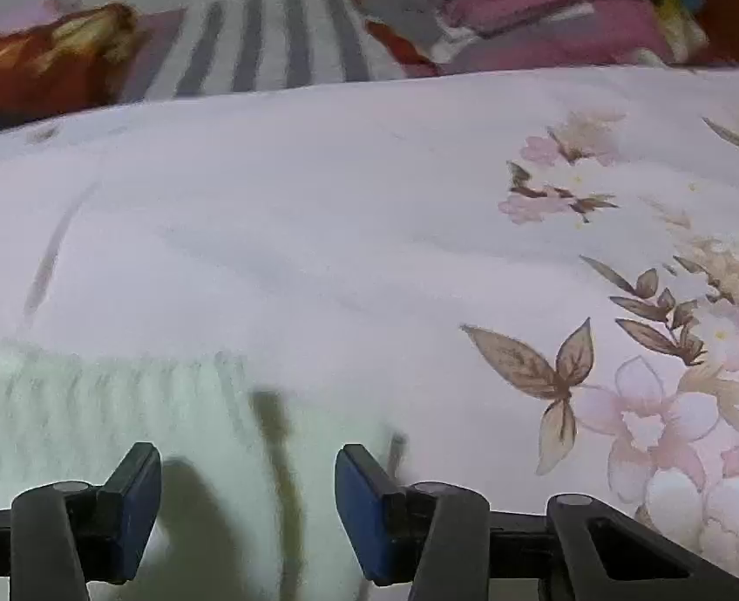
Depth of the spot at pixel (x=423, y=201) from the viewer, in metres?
approx. 0.281 metres
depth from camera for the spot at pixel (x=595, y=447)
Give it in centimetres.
approx. 18.9 centimetres
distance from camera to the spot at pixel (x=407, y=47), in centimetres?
approx. 116.0 centimetres
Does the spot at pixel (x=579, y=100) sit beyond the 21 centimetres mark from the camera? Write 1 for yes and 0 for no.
1
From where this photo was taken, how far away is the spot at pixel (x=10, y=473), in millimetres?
approx. 155 millimetres
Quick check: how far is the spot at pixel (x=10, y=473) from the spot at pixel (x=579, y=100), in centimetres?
approx. 33.7 centimetres
